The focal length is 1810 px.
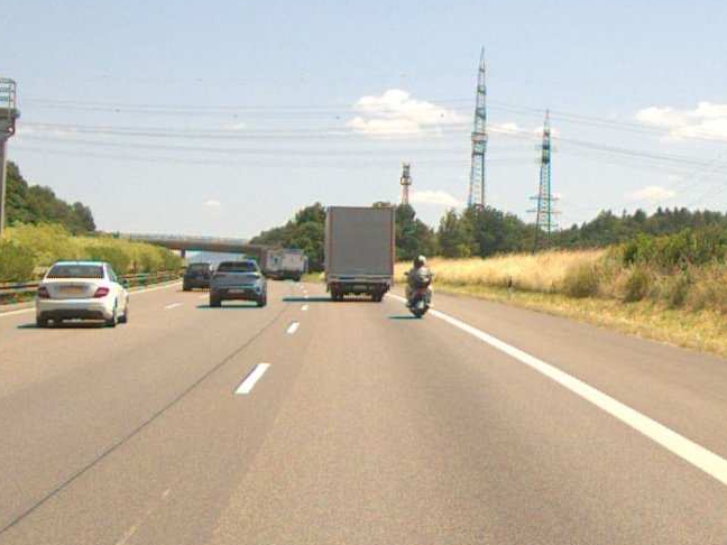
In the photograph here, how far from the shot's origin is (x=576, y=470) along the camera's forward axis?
13296 millimetres

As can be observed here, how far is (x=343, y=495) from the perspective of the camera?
11.8m

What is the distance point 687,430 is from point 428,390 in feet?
16.8

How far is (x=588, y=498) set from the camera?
11.7 metres

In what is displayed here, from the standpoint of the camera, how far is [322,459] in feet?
46.2

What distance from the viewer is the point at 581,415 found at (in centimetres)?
1794

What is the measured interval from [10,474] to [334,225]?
182 feet

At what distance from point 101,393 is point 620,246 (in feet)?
185

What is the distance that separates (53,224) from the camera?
227 ft

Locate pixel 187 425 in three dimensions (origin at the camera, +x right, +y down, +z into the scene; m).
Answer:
(-1.61, 1.34, 16.73)

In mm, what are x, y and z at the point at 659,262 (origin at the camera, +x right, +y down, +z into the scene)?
(10406, -310, 63427)

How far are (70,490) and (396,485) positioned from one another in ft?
7.15

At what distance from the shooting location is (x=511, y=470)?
1324 cm

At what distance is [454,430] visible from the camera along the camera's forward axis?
16433 mm

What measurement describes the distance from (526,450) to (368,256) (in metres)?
53.9

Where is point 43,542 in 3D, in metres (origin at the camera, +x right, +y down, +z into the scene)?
(-1.73, 1.39, 9.88)

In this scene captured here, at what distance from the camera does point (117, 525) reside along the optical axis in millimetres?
10485

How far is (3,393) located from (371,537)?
36.9 feet
